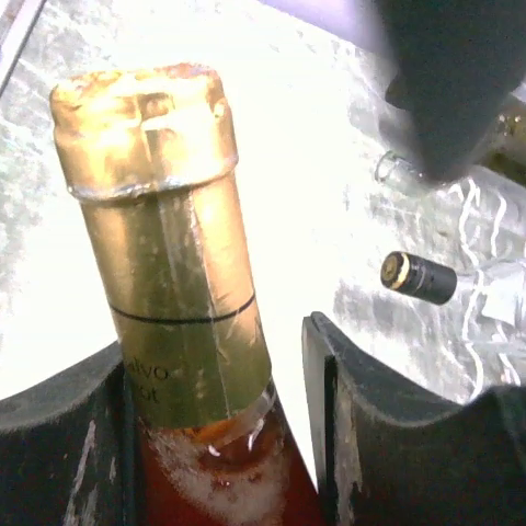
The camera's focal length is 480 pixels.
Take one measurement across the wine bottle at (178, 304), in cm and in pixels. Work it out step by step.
Real span: about 2.5 cm
Edges: (113, 319), (253, 288)
Span in pixels = sqrt((253 - 113)^2 + (319 - 288)^2) = 143 px
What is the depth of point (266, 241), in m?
0.359
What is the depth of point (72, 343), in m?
0.279
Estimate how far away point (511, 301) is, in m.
0.379
